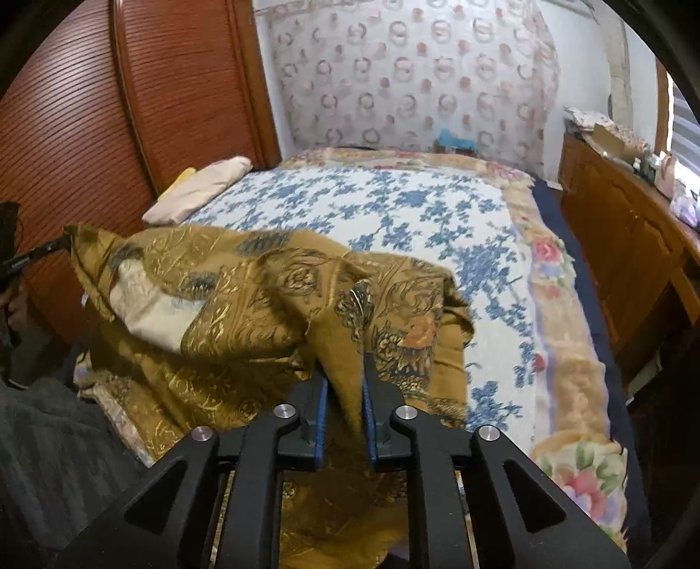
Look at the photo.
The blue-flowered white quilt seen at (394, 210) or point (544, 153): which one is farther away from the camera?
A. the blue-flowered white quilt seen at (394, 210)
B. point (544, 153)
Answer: B
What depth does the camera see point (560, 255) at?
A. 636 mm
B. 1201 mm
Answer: A
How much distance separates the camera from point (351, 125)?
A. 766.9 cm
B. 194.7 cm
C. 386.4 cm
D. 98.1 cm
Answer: B
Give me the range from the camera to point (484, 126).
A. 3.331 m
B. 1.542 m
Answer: B
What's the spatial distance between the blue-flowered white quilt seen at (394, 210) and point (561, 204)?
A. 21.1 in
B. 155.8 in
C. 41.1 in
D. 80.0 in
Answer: D
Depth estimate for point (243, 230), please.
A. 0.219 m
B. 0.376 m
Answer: B
